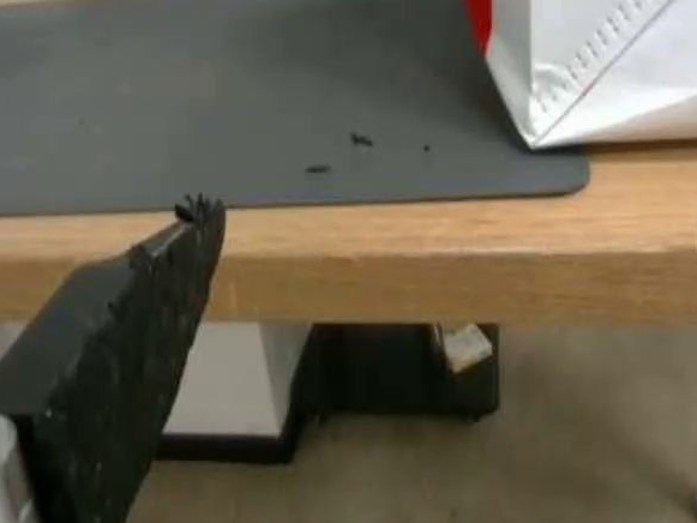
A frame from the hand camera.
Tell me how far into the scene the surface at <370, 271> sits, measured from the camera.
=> 217 millimeters
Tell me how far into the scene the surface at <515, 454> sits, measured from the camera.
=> 1188 millimeters
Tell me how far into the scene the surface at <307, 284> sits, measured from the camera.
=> 227 millimeters
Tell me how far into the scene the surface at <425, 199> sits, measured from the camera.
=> 232 millimeters
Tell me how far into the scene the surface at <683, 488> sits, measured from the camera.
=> 1072 millimeters
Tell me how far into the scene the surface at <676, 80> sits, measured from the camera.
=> 211 millimeters
